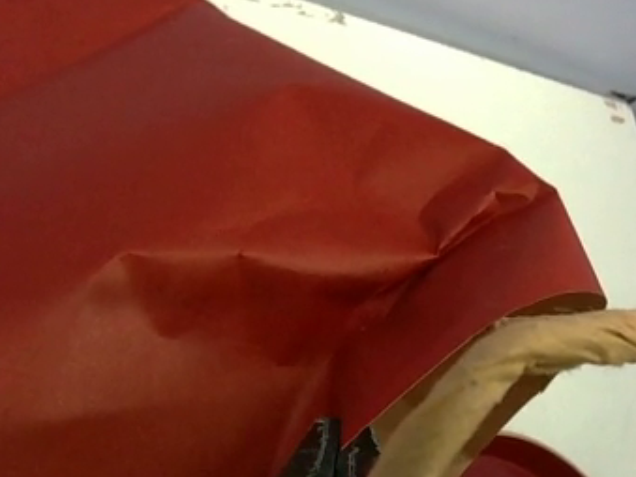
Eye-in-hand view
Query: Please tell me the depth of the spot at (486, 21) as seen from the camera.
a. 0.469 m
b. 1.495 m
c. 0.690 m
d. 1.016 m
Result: c. 0.690 m
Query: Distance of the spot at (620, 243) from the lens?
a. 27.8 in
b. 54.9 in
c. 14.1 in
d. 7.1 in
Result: a. 27.8 in
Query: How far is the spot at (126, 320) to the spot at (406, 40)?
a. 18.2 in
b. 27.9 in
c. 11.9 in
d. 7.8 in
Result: a. 18.2 in
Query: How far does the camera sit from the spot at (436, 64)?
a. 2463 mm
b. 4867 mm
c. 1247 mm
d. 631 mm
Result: d. 631 mm
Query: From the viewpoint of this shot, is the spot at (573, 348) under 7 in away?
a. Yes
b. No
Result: a. Yes
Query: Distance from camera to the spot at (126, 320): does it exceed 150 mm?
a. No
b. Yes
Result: b. Yes
